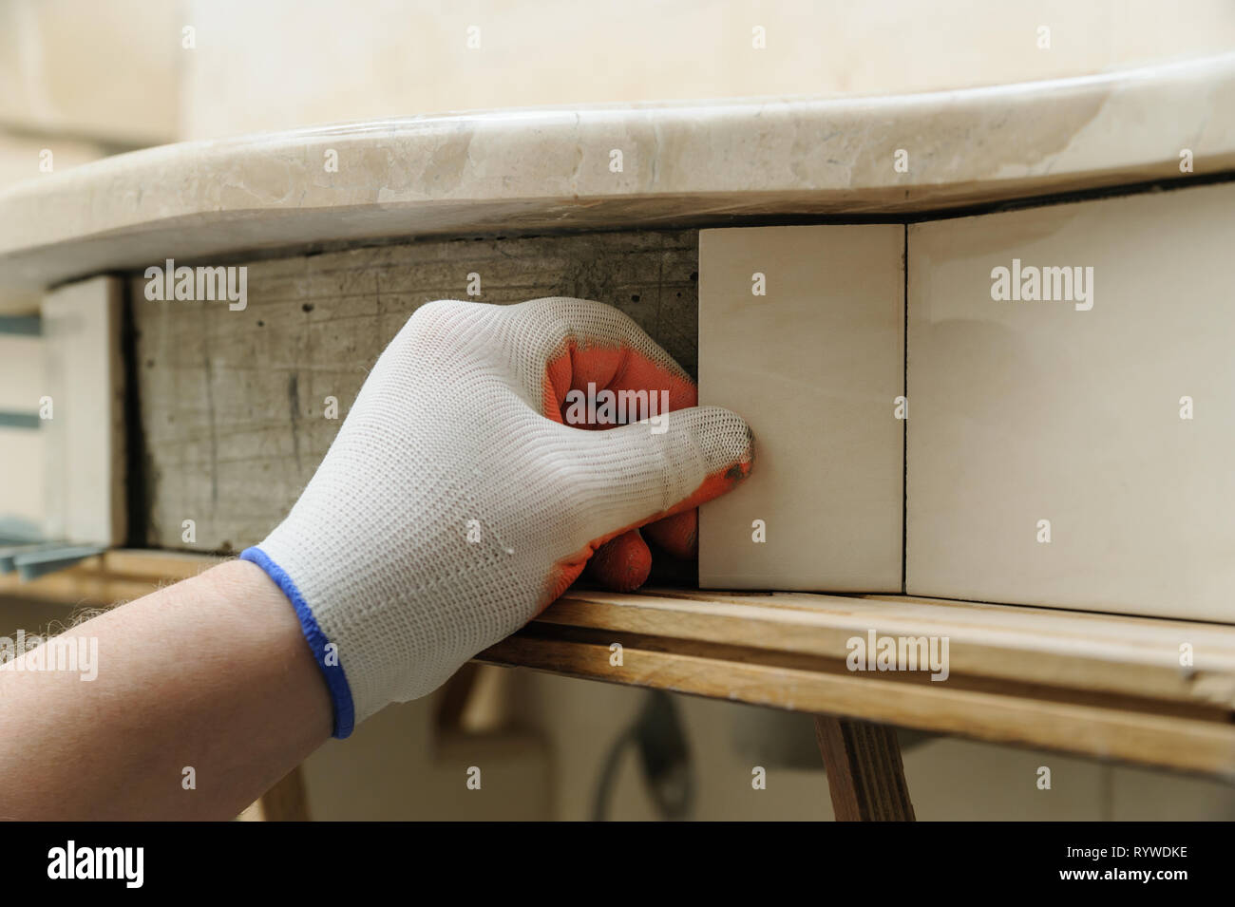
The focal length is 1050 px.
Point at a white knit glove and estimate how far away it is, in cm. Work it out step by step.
Position in the image: (485, 491)
Endpoints: (300, 621), (671, 362)
Apparent size = sqrt((671 - 300)^2 + (621 - 362)^2) = 452 px
True size: about 15.4 cm
Depth = focal length * true size / apparent size = 1050 * 15.4 / 452 = 35.8 cm
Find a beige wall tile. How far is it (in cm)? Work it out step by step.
Position in the image: (806, 405)
Endpoints: (801, 227), (810, 588)
Apparent size = sqrt((810 - 801)^2 + (588 - 227)^2) = 361 px
True size: about 13.5 cm
Depth = focal length * true size / apparent size = 1050 * 13.5 / 361 = 39.3 cm
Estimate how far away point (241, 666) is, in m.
0.33
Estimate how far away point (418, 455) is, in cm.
35.0
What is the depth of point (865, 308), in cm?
38.9
